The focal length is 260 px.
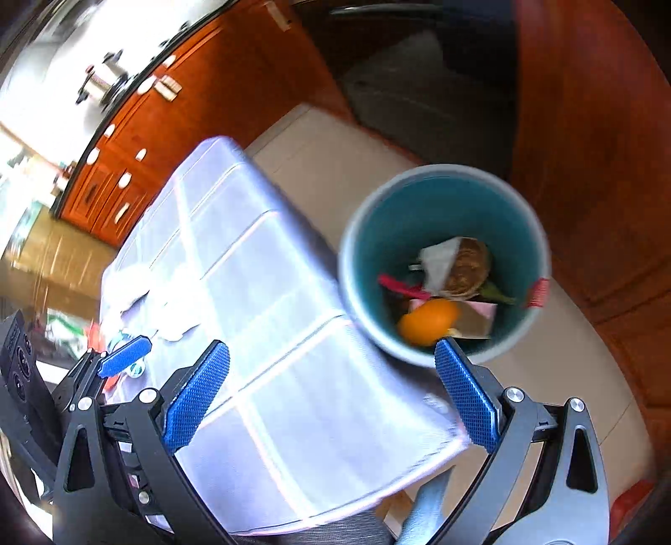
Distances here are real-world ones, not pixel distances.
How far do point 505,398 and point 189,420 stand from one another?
0.338ft

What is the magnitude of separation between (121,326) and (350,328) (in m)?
0.51

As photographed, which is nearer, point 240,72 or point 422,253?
point 422,253

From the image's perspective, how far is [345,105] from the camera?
0.77 m

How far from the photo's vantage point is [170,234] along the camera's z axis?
1.337ft

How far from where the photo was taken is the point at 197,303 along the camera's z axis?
0.30 metres

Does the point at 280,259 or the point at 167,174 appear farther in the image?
the point at 167,174

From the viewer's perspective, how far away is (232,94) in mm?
908

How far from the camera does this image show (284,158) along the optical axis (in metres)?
1.06

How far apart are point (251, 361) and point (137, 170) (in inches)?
47.41

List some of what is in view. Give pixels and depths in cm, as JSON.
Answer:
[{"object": "red wrapper", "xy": [403, 287], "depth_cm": 36.8}, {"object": "clothed table", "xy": [273, 294], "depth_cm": 25.4}, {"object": "pink box", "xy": [482, 312], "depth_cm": 28.0}, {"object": "teal bin", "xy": [420, 210], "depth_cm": 33.6}, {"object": "brown paper bowl", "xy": [468, 268], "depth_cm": 35.5}]

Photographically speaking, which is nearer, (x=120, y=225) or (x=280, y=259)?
(x=280, y=259)

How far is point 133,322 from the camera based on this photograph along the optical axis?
38.3cm

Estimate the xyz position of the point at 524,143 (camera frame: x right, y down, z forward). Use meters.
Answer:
(0.300, -0.201, 0.282)

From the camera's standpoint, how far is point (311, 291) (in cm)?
23.5

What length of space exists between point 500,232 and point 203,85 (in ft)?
3.94

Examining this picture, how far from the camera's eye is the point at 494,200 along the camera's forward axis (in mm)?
255

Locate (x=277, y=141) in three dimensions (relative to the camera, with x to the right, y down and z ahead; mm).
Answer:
(-266, -637, 1133)
